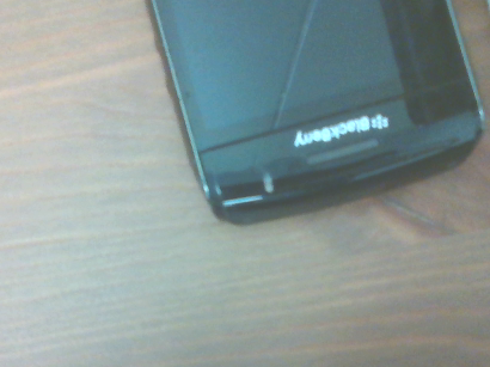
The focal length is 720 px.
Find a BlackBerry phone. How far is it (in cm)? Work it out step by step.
Location: (317, 90)
Edge pixels: (179, 108), (458, 32)
Span in the image = √((458 - 179)² + (108 - 32)²) = 289 px
Real span ≈ 6.2 cm
Depth = focal length · real span / span in the image = 720 · 6.2 / 289 = 15.4 cm
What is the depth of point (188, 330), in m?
0.178
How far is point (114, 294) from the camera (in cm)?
17.9
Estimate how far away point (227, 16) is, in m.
0.160
